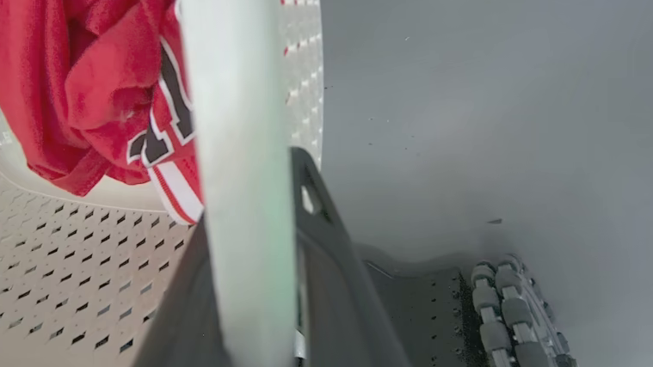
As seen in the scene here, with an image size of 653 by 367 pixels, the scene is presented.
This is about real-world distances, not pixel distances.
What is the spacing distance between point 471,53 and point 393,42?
2.77 inches

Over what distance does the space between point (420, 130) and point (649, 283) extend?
0.267m

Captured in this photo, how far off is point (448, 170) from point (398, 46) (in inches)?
5.33

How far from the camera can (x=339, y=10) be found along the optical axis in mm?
408

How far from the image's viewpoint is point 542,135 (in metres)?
0.424

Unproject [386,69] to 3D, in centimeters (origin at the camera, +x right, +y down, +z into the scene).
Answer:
(5.9, -11.4, 42.3)

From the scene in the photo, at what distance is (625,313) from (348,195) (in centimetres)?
30.1

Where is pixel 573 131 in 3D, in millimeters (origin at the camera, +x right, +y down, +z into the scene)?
(223, -50, 417)

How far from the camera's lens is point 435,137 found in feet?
1.450

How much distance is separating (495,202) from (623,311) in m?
0.174

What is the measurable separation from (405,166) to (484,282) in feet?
0.435

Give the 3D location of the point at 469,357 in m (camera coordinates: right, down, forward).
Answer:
(0.103, 0.128, 0.345)

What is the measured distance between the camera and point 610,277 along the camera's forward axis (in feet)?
1.543

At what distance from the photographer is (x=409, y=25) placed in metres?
0.403

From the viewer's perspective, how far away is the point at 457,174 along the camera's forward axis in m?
0.453

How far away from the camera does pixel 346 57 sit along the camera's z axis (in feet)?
1.396

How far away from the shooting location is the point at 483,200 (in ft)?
1.506

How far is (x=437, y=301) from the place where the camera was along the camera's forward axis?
1.385ft
